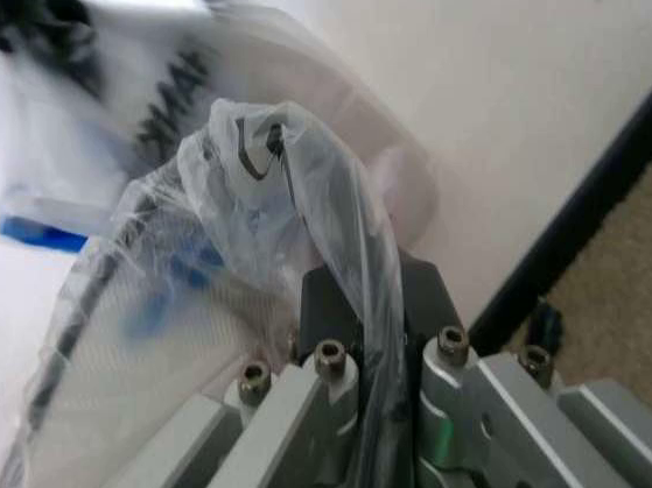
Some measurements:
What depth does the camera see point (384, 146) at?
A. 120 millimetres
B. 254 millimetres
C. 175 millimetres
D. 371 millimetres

D. 371 millimetres

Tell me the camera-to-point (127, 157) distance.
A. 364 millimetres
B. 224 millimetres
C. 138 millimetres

A. 364 millimetres

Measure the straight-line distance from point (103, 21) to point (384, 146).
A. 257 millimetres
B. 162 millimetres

A. 257 millimetres

